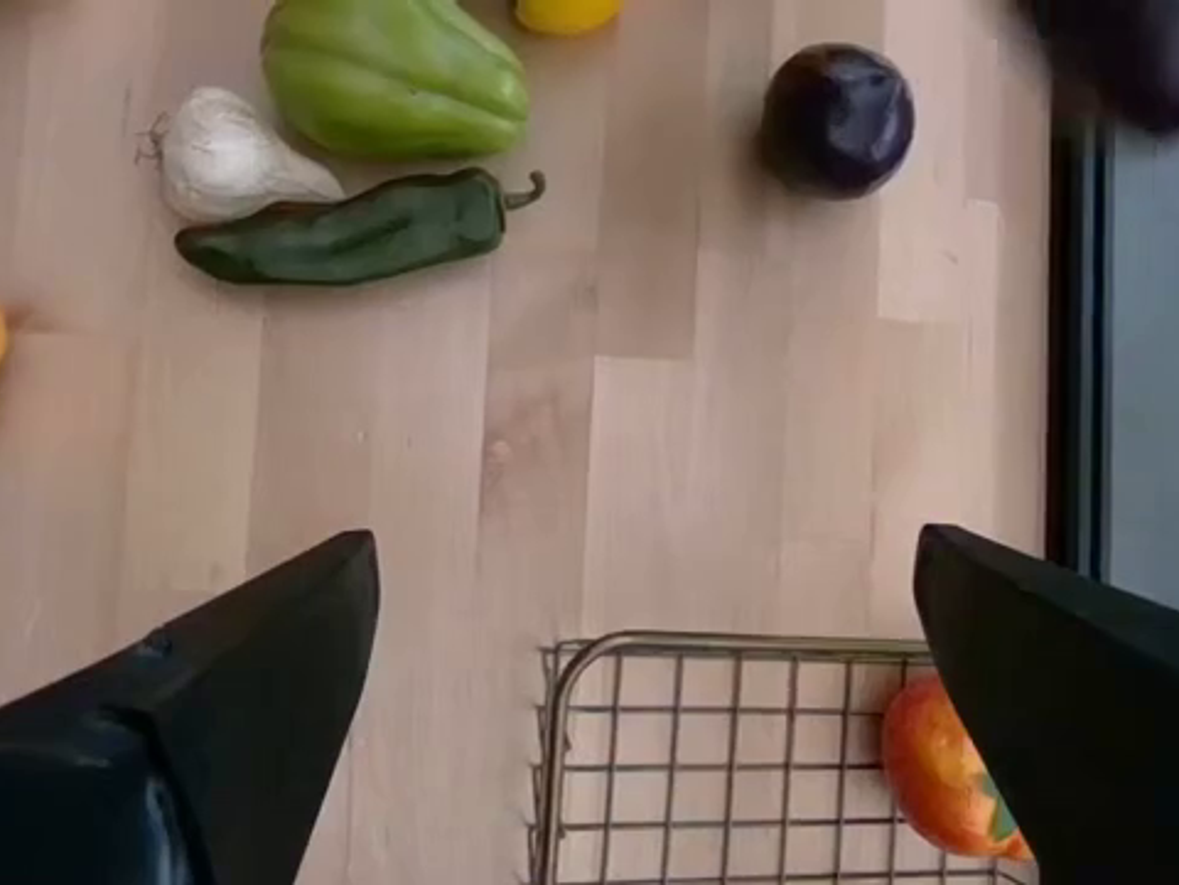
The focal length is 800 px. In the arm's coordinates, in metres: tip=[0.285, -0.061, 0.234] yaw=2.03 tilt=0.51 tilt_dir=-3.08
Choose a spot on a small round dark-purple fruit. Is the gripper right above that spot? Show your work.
Small round dark-purple fruit: pixel (838, 116)
Going straight down, the gripper lands at: (473, 549)
Error right in the picture ≈ 0.148 m
Error up in the picture ≈ 0.184 m
Picture right, in the arm's axes = (cos(yaw), sin(yaw)) = (cos(2.03), sin(2.03)) = (-0.443, 0.896)
Picture up, in the arm's axes = (-sin(yaw), cos(yaw)) = (-0.896, -0.443)
Move = error right × picture right + error up × picture up = 0.148 × (-0.443, 0.896) + 0.184 × (-0.896, -0.443) = (-0.230, 0.051) m
Goal = tip + move = (0.285, -0.061) + (-0.230, 0.051) = (0.055, -0.010) m
Distance to move = √((-0.230)² + 0.051²) = 0.236 m
Lined up (within 0.02 m)? 0.236 ≥ 0.02, so no
